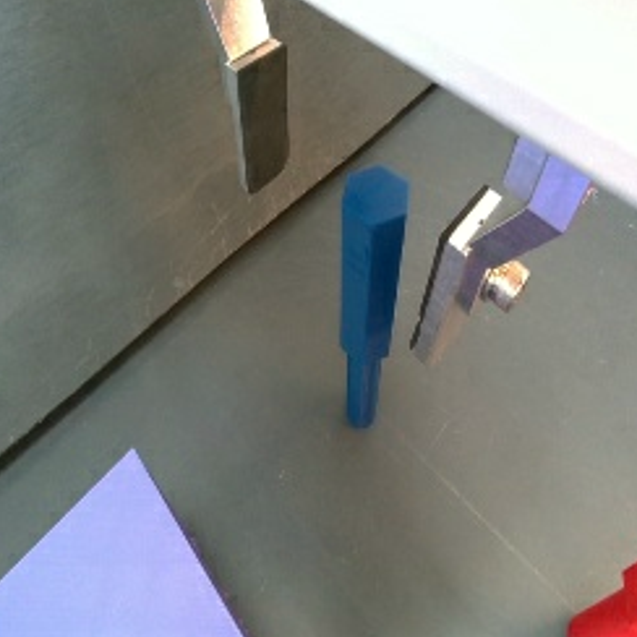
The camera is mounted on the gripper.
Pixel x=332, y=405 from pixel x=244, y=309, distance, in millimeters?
Looks like 71 mm.

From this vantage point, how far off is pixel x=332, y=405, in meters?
0.205 m, roughly.

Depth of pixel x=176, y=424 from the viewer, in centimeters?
20.4 cm, roughly.

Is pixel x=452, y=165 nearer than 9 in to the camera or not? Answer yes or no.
No

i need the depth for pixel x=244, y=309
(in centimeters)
23.9 cm.

